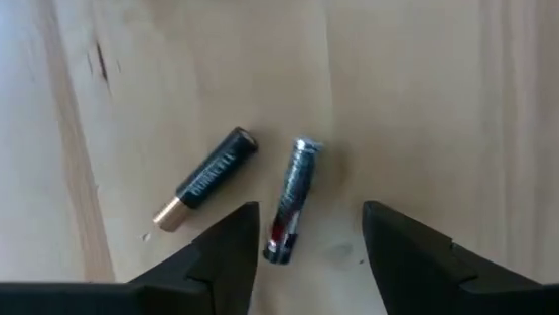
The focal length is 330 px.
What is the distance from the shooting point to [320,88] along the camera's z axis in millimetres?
107

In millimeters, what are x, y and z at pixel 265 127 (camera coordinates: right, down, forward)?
(-5, -10, 111)

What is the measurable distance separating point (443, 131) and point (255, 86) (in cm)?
6.5

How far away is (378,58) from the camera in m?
0.104

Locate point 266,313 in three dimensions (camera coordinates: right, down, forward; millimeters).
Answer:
(-5, 61, 126)

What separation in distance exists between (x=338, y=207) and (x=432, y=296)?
52 mm

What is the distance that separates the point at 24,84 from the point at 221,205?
0.081 meters

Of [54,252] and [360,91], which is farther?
[54,252]

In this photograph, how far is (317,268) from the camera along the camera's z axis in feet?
0.395

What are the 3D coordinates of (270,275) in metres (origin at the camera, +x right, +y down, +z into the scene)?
(-0.003, 0.044, 0.123)

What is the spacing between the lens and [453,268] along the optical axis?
62 mm

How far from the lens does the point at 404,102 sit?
0.107m

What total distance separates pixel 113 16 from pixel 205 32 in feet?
0.103

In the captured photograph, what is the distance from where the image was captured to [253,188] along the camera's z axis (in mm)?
116

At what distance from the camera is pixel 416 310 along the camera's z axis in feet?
0.237

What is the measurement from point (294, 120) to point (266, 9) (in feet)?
0.119

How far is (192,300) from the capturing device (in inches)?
1.90

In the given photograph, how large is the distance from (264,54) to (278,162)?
0.036 m

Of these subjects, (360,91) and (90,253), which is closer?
(360,91)

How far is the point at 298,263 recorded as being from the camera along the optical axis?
0.121 meters
